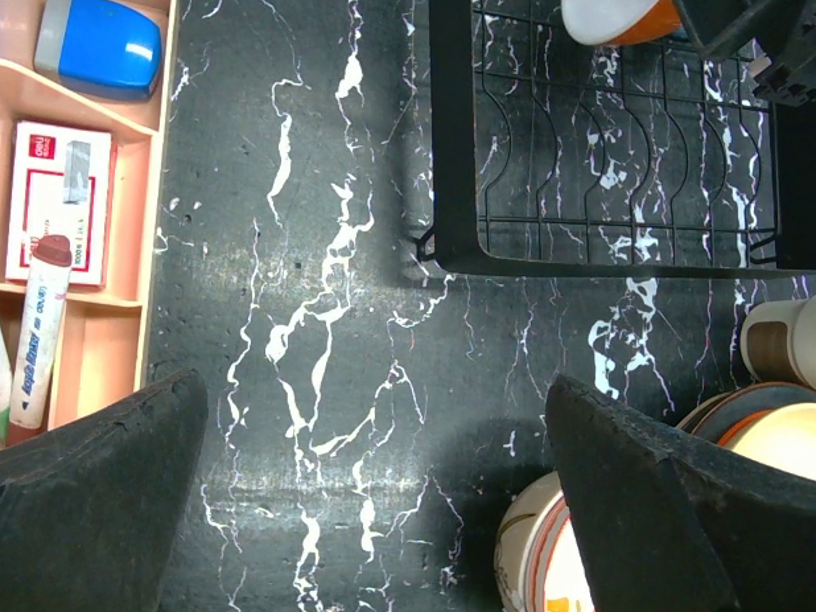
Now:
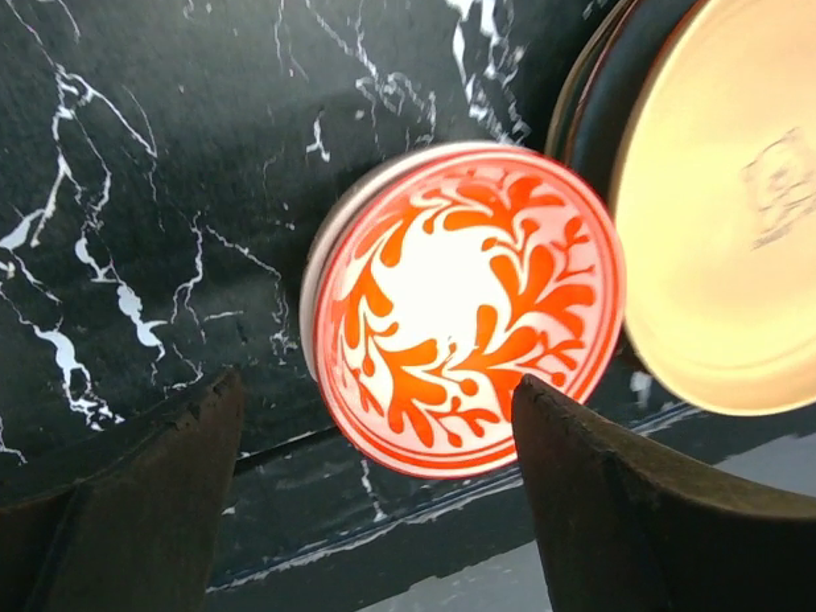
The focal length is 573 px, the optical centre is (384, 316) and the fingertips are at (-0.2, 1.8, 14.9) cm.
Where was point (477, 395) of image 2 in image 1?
out of view
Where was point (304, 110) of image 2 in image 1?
[509, 422]
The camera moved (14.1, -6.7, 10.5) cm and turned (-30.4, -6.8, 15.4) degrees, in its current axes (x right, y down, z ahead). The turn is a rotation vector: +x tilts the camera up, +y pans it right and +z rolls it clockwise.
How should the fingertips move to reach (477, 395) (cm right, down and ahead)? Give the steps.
Same point in image 1: out of view, so can't triangulate
Depth by eye ≈ 23.1 cm
Right of the camera = (x − centre x) × depth ÷ focal length = (477 − 384) × 23.1 ÷ 573 = 3.7 cm
Down from the camera = (y − centre y) × depth ÷ focal length = (395 − 316) × 23.1 ÷ 573 = 3.2 cm
From the fingertips = (right, down, depth) − fingertips = (3.7, 3.2, 23.1) − (-0.2, 1.8, 14.9) = (3.9, 1.4, 8.2) cm
Is that point where the fingertips would close? no
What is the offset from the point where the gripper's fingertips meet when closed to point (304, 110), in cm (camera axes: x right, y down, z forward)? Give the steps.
Same point in image 1: (509, 422)
Lens distortion: small
Without the rotation = (509, 422) rotated by (30.4, 6.8, -15.4) degrees = (576, 57)
Disparity in x = 576 − 304 = 272 px
Pixels from centre = 576 − 384 = 192 px
Depth = (focal length × move right − pixels from centre × move ahead) ÷ disparity = (573 × 14.1 − 192 × 10.5) ÷ 272 = (8079.3 − 2016) ÷ 272 = 6063.3 ÷ 272 = 22.3 cm
Right of the camera = (x − centre x) × depth ÷ focal length = (304 − 384) × 22.3 ÷ 573 = -3.1 cm
Down from the camera = (y − centre y) × depth ÷ focal length = (110 − 316) × 22.3 ÷ 573 = -8.0 cm
From the fingertips = (right, down, depth) − fingertips = (-3.1, -8.0, 22.3) − (-0.2, 1.8, 14.9) = (-2.9, -9.8, 7.4) cm
Is that point where the fingertips would close? no
